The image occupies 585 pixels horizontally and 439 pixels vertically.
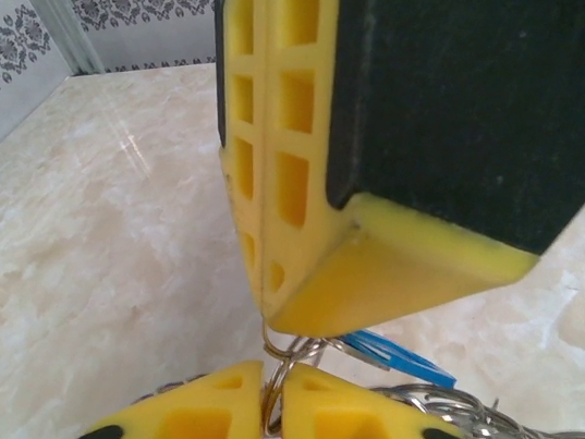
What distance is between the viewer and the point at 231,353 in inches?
10.71

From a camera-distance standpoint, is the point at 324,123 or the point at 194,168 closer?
the point at 324,123

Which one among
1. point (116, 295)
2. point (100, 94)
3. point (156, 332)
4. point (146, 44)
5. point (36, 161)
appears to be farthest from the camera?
point (146, 44)

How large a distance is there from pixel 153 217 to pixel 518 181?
1.185 feet

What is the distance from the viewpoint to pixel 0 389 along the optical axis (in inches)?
11.22

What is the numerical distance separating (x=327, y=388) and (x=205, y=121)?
17.14 inches

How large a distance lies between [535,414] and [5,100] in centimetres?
71.2

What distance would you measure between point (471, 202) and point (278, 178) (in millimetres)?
26

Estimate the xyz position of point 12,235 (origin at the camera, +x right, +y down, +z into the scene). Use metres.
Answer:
(-0.276, 0.016, 0.404)

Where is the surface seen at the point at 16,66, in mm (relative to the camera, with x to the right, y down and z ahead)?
(-410, -227, 614)

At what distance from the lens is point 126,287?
32.9cm

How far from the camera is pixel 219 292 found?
0.307 m

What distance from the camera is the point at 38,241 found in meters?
0.390

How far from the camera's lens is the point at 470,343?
0.247 metres

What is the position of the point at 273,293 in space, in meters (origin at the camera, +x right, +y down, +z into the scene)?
(-0.003, 0.012, 0.069)

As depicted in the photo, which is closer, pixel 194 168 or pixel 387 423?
pixel 387 423

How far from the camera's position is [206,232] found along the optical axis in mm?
354

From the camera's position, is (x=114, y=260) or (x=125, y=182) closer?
(x=114, y=260)

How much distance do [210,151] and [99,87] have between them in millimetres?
287

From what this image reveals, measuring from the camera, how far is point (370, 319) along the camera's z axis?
72 mm

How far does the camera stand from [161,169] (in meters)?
0.430

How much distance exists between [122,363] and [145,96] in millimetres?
382

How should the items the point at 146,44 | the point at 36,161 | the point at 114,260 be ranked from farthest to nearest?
the point at 146,44 > the point at 36,161 > the point at 114,260
